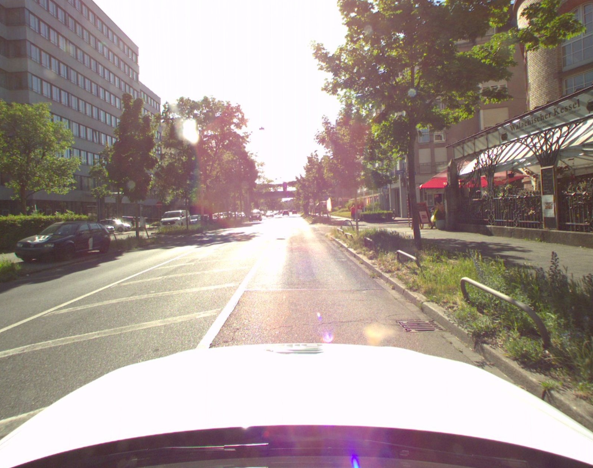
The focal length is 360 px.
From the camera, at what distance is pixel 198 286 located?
7495mm

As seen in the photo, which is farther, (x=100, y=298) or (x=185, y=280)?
(x=185, y=280)

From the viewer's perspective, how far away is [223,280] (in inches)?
314

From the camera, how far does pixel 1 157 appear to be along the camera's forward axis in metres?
25.5

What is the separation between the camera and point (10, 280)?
386 inches

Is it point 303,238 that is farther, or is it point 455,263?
point 303,238

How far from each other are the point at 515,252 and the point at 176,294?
24.6 feet

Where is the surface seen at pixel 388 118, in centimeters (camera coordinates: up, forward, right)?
(315, 978, 253)

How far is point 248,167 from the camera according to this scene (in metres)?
55.5

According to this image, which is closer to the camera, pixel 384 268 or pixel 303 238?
pixel 384 268

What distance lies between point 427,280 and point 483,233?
802 centimetres

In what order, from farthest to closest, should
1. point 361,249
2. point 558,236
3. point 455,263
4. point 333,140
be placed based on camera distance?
point 333,140, point 361,249, point 558,236, point 455,263

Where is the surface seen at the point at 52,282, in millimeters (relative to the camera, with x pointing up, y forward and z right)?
(-1224, 9225, -6295)

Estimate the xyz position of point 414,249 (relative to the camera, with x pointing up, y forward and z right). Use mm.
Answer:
(-356, 8823, 2845)

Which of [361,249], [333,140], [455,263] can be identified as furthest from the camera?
[333,140]

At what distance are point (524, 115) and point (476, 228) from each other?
15.7 ft

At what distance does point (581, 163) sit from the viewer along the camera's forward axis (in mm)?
13357

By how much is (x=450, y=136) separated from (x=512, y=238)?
23.8 metres

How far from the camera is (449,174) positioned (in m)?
15.6

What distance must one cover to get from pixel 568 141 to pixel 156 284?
11101 mm

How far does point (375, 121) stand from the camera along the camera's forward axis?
8.75m

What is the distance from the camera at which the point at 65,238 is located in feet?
44.1

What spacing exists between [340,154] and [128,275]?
9390 mm
